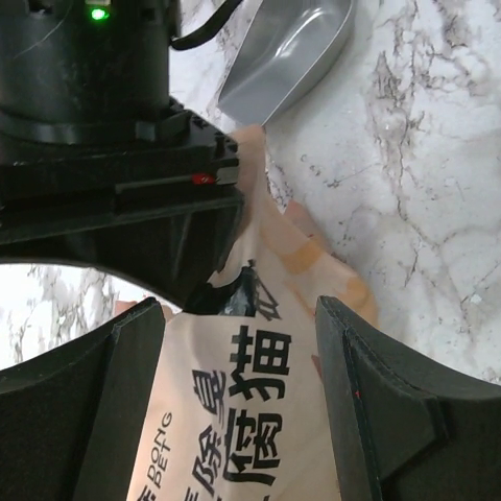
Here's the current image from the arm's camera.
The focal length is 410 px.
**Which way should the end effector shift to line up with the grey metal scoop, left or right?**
Pretty sure it's right.

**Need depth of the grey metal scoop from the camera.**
It's 357 mm away.

